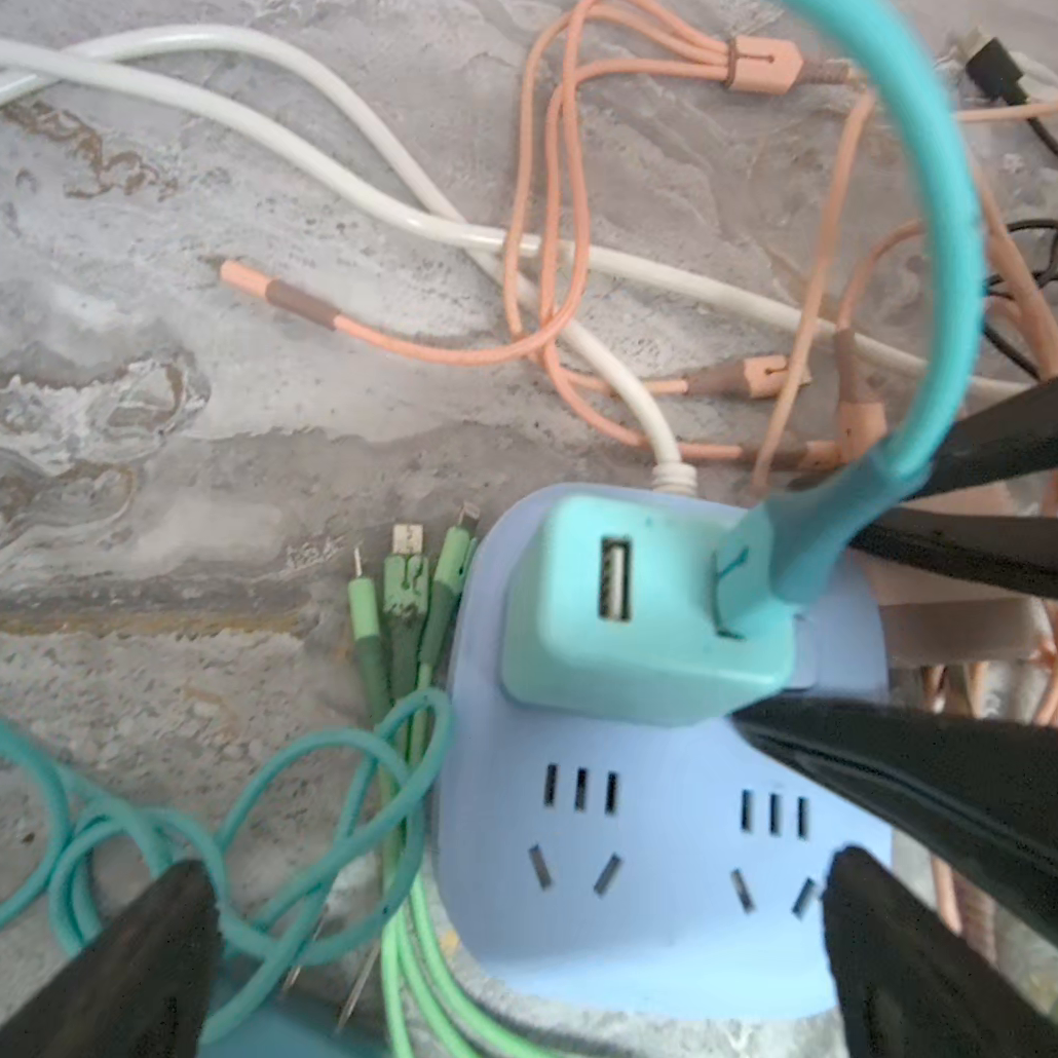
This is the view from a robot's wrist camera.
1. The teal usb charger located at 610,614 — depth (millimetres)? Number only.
102
